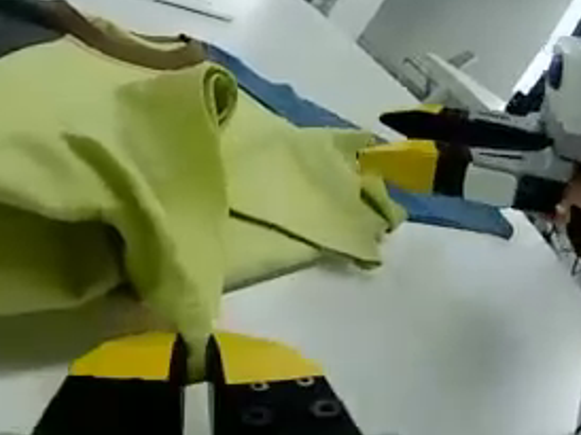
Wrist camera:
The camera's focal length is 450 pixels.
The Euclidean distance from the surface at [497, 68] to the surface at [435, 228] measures 463.7 centimeters.
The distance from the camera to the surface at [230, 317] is 18.2 centimeters.
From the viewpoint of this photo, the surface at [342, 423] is 7.8 centimeters away.
